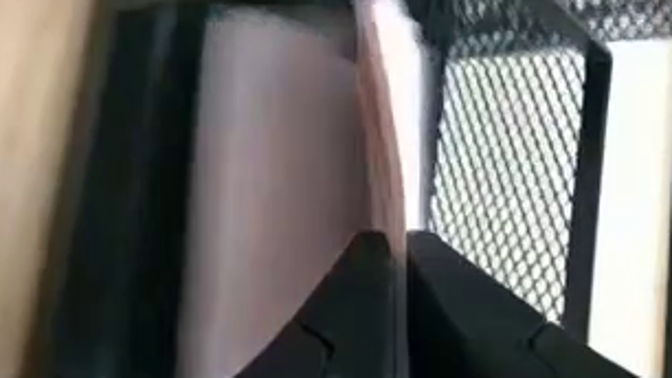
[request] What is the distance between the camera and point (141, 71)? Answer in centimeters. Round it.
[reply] 12cm
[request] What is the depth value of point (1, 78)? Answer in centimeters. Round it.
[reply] 11cm
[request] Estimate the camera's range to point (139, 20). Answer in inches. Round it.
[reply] 5in
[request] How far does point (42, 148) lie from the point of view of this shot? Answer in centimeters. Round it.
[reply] 11cm
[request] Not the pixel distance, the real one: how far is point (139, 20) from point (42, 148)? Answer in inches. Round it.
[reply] 1in
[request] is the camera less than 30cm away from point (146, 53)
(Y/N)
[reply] Y
